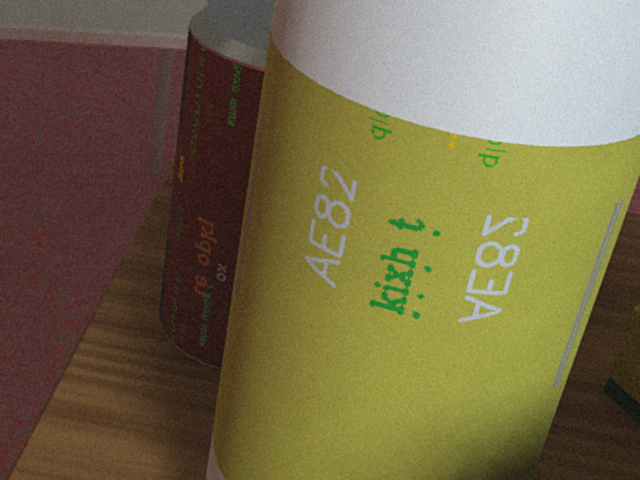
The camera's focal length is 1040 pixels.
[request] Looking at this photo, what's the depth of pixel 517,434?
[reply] 0.241m
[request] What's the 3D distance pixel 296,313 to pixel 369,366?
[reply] 0.020m
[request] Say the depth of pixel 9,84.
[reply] 2.527m
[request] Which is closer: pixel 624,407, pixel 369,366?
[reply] pixel 369,366
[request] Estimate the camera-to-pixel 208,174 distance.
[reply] 0.334m
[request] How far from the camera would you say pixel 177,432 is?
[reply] 0.340m
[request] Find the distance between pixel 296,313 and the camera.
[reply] 0.228m
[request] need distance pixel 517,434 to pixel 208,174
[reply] 0.141m
